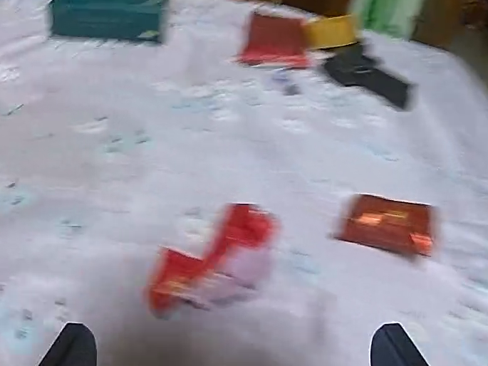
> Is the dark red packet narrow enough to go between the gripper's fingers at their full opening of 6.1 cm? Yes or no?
Yes
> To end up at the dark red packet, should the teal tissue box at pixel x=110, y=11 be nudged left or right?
Right
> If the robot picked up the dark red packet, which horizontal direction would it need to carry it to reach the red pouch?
Left
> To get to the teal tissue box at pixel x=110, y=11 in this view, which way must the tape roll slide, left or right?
Left
